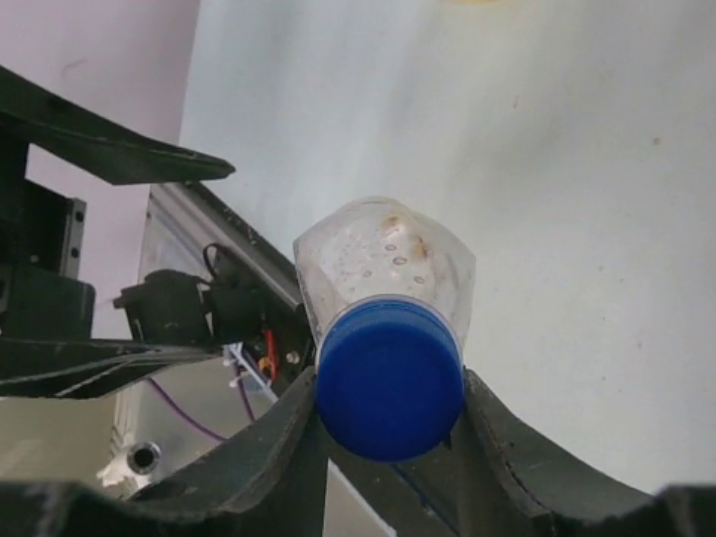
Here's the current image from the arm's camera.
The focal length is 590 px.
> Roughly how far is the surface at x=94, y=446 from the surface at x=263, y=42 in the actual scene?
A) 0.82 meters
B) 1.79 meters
A
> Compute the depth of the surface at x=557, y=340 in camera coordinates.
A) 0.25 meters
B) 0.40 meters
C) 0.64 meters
B
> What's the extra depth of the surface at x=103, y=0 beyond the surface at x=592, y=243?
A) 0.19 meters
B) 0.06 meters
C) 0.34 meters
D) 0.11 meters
C
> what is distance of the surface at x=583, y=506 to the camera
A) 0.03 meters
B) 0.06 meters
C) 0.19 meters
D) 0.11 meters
B
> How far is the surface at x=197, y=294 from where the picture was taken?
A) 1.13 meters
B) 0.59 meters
B
